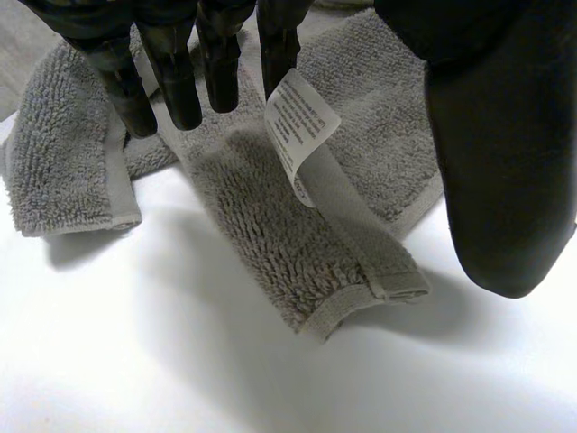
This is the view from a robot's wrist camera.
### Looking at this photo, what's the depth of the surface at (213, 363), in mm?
The depth is 147 millimeters.

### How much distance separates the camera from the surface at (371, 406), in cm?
Approximately 12.4 centimeters.

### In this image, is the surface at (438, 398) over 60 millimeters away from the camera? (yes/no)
Yes.

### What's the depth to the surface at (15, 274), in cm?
20.6 centimeters or so.

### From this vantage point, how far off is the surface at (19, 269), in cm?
Close to 20.8 centimeters.

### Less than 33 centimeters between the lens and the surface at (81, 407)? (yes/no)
Yes.

